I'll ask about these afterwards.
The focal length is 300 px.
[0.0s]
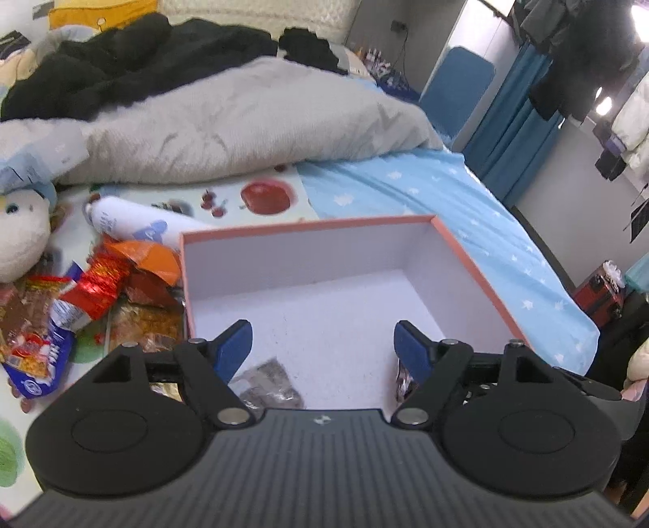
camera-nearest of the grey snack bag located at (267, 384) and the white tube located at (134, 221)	the grey snack bag
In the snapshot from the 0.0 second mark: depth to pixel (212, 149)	47cm
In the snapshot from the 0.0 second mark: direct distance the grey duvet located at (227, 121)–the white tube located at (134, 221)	28cm
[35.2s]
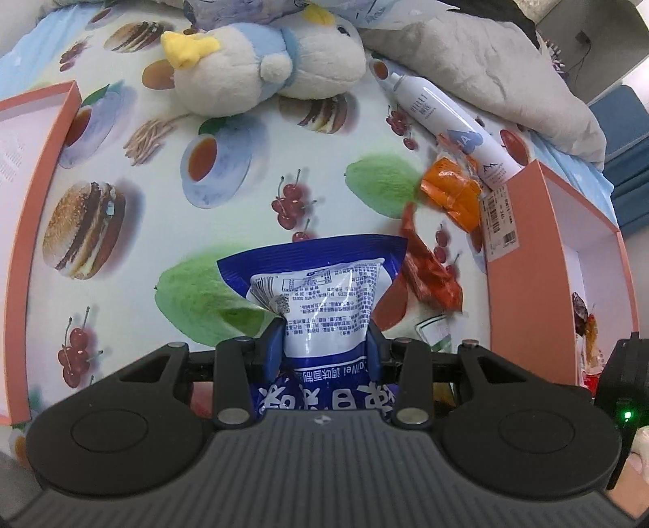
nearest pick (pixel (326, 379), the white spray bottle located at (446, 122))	pixel (326, 379)
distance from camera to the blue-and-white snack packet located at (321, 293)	15cm
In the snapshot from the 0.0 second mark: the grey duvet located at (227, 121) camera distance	51cm
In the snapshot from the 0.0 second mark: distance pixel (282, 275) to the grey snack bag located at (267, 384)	15cm
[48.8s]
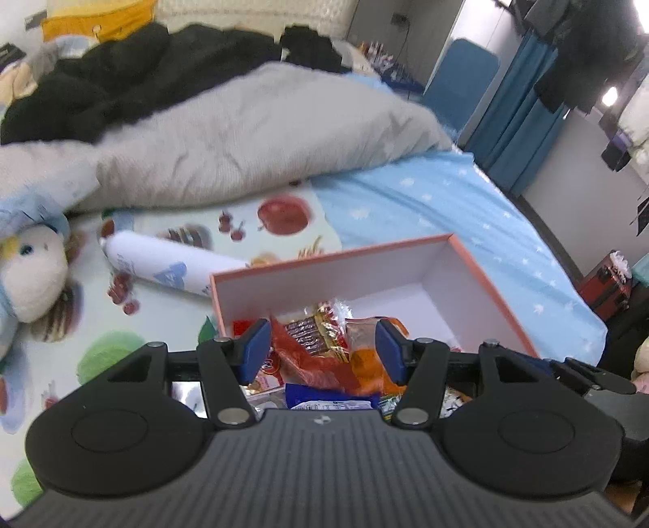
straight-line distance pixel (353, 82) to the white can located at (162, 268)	71cm
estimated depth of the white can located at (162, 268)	35cm
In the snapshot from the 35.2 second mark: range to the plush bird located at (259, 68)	24cm
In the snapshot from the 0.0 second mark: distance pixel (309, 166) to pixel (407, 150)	33cm
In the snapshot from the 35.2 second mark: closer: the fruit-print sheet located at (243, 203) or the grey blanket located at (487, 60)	the fruit-print sheet
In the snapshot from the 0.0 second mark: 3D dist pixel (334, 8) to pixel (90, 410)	205cm
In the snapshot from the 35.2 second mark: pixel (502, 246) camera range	33cm
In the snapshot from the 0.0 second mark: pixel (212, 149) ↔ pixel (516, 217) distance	232cm
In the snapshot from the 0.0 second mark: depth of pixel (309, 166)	61cm
